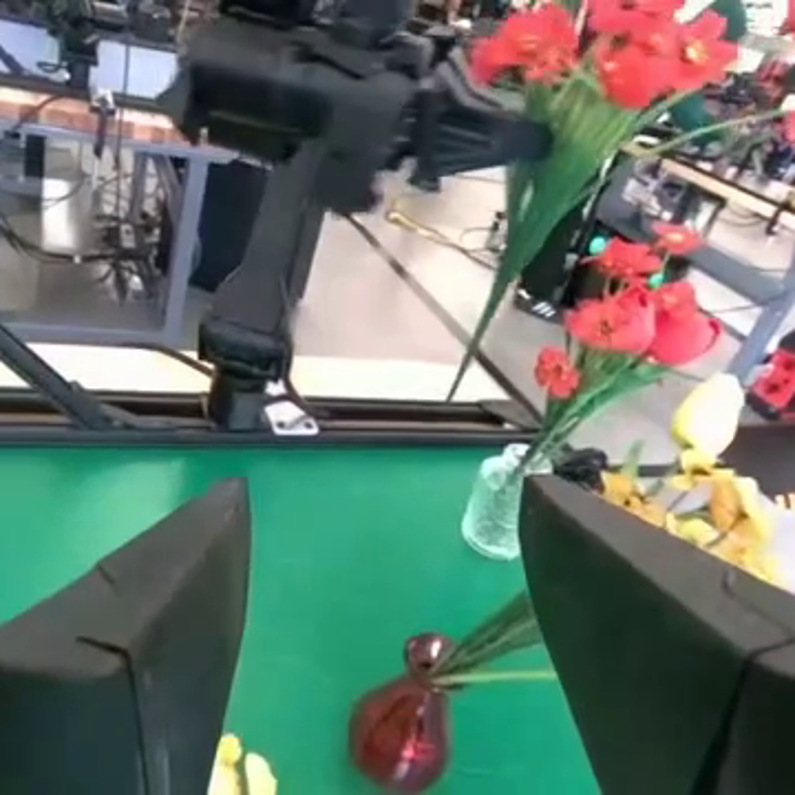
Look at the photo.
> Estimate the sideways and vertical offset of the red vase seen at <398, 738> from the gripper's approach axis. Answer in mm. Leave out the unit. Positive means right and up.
(46, -308)
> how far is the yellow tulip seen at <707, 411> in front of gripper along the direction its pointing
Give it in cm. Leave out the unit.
28.2
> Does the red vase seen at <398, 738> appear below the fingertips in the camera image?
yes
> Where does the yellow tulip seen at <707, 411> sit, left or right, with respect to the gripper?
right
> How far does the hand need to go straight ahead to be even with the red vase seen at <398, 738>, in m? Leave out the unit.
0.248
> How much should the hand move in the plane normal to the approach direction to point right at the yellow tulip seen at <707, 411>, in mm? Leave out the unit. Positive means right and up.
(219, -99)
